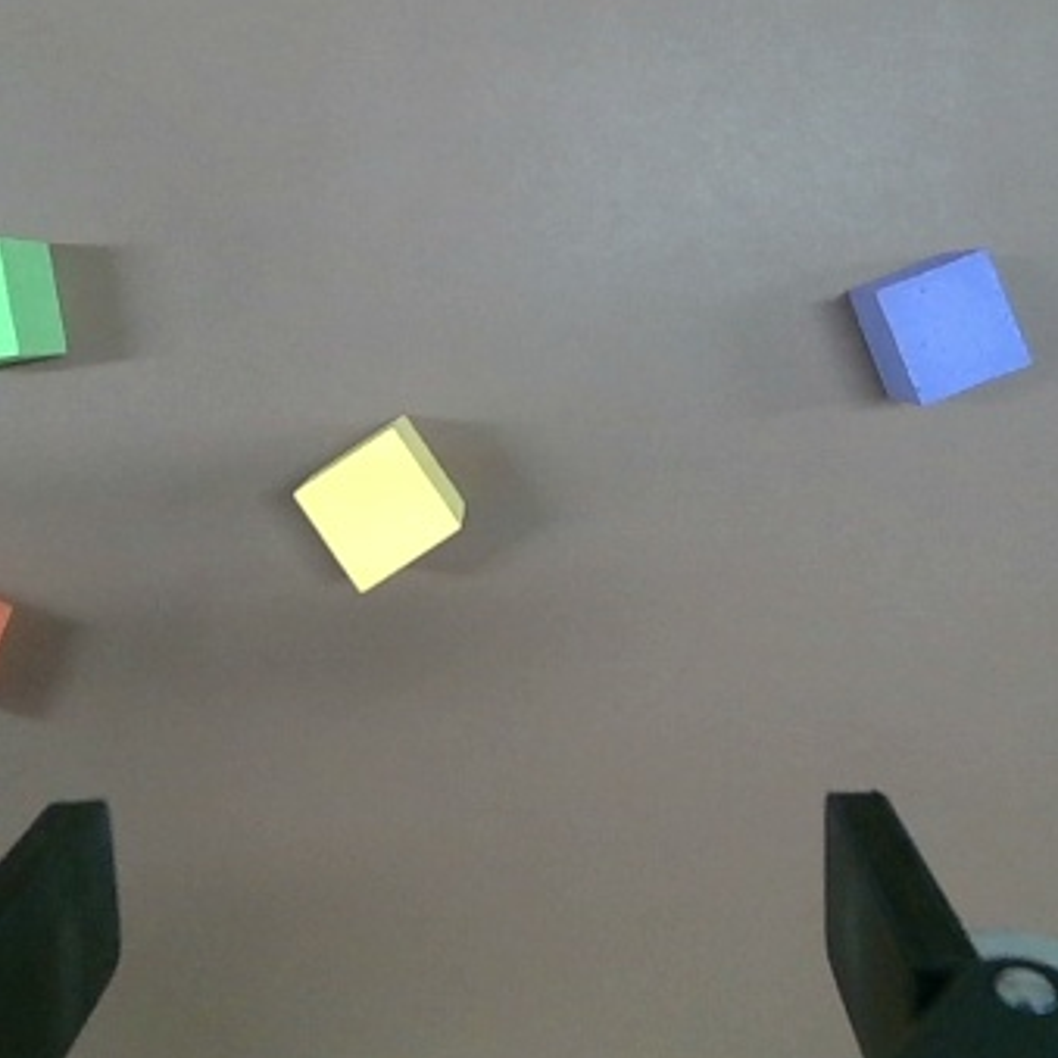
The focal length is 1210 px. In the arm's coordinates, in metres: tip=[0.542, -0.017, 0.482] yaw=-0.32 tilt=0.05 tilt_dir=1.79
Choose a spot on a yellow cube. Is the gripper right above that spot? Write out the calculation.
Yellow cube: pixel (382, 507)
Where the gripper would land: (548, 416)
Gap right in the picture ≈ -0.081 m
Gap up in the picture ≈ -0.036 m
Picture right, in the arm's axes = (cos(yaw), sin(yaw)) = (cos(-0.32), sin(-0.32)) = (0.949, -0.315)
Picture up, in the arm's axes = (-sin(yaw), cos(yaw)) = (0.315, 0.949)
Move = gap right × picture right + gap up × picture up = -0.081 × (0.949, -0.315) + (-0.036) × (0.315, 0.949) = (-0.088, -0.009) m
Target = tip + move = (0.542, -0.017) + (-0.088, -0.009) = (0.454, -0.026) m
Length of the move = √((-0.088)² + (-0.009)²) = 0.088 m
Lined up (within 0.02 m)? 0.088 ≥ 0.02, so no
